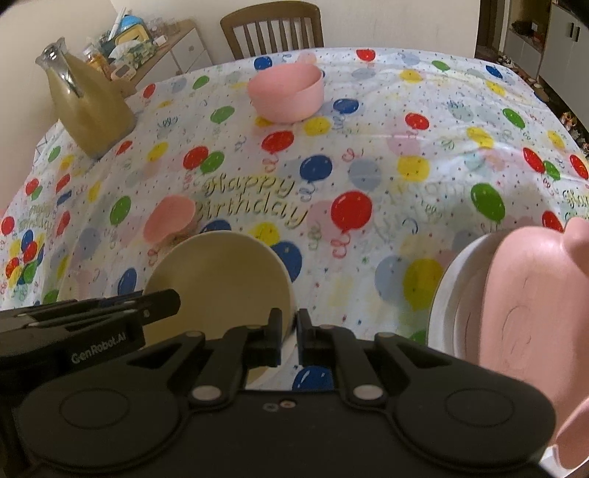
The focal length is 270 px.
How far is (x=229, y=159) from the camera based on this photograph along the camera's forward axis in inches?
13.91

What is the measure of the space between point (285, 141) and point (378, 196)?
150 mm

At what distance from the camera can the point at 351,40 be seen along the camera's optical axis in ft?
3.077

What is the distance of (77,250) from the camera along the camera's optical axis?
33.0 cm

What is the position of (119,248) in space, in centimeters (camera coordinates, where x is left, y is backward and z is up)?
(23.3, -32.7, 0.3)

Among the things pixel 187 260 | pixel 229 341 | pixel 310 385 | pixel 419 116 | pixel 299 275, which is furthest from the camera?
pixel 419 116

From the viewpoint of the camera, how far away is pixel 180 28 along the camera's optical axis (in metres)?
0.841

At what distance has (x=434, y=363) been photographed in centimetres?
6.8

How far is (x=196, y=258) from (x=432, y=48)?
1387mm

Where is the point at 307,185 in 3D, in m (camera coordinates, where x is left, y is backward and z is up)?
(-0.022, -0.307, 0.074)

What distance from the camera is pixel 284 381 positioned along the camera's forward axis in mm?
216

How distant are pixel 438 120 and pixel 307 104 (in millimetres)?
193

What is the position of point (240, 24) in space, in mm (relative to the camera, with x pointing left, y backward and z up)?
(208, -870, 971)

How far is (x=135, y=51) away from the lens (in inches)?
24.56

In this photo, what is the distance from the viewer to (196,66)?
92.1cm

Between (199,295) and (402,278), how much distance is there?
0.574ft

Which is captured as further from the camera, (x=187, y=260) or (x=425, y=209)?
(x=425, y=209)

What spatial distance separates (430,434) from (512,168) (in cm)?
37.8

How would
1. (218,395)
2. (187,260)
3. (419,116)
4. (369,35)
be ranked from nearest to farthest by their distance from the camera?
(218,395) → (187,260) → (419,116) → (369,35)

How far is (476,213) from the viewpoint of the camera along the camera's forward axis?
24.8cm

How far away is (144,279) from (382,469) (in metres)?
0.319

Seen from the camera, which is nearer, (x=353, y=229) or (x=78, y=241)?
(x=353, y=229)

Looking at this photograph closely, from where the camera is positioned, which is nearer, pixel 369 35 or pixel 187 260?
pixel 187 260
